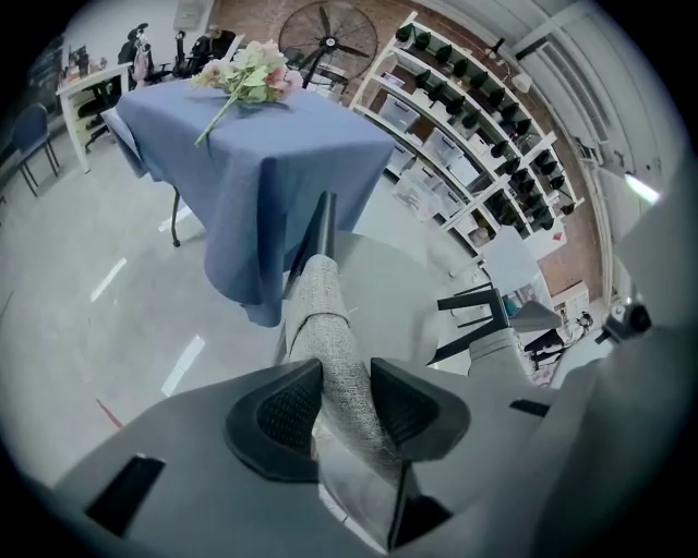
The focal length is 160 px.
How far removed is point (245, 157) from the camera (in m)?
0.110

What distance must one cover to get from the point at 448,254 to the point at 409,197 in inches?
33.45

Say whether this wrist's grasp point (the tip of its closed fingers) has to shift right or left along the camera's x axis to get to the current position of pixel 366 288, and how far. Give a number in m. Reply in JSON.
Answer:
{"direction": "right", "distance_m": 0.043}

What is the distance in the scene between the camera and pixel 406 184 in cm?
168.6

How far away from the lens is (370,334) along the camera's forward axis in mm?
342

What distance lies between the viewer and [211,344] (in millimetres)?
568

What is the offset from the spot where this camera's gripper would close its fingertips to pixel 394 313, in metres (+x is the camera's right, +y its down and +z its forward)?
(0.114, 0.030, 0.286)

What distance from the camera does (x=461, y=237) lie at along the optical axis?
92.68 inches

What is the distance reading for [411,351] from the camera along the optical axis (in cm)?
37.9

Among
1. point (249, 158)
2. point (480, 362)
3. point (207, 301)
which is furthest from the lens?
point (207, 301)

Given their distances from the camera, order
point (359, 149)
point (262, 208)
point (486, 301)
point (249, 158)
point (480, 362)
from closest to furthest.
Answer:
point (249, 158) < point (262, 208) < point (359, 149) < point (480, 362) < point (486, 301)

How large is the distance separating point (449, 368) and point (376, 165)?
1519 mm

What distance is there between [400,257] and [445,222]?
85.93 inches

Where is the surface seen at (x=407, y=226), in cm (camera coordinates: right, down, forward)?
(66.3, -58.0, 165.4)

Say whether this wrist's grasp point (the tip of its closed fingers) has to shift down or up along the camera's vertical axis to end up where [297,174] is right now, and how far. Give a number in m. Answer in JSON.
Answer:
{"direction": "up", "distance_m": 0.176}

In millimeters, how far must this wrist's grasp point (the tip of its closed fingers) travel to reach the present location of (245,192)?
168

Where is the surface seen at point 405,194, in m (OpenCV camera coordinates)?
(0.711, -1.022, 1.768)

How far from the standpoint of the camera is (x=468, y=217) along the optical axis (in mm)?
1910

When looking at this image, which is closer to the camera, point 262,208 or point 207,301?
point 262,208

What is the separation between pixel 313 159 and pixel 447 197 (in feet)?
7.714

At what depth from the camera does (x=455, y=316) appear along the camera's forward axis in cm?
133.3

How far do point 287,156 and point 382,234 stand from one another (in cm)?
132.9

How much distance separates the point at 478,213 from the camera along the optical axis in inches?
79.28

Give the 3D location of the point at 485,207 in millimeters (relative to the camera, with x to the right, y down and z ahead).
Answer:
(2036, -1055, 1846)

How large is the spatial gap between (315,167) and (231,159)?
0.110 metres

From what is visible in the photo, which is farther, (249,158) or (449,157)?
(449,157)

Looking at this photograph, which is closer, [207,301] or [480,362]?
[480,362]
